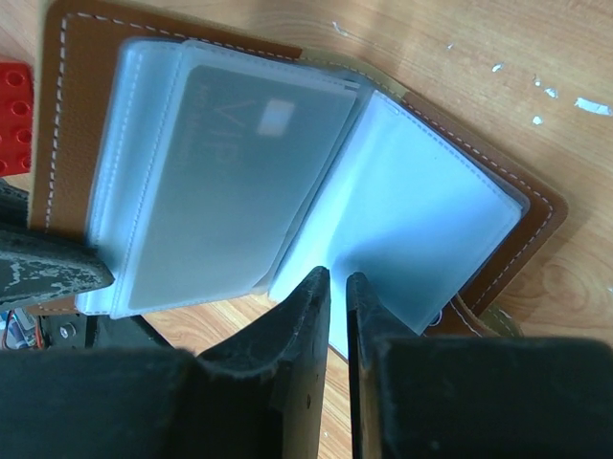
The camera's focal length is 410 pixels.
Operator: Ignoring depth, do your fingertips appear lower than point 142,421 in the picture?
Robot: No.
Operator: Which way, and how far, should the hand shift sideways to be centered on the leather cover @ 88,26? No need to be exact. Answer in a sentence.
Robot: Relative to the jaws, the side-to-side position of the leather cover @ 88,26 is 45mm left.
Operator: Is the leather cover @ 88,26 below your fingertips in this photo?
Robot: No.
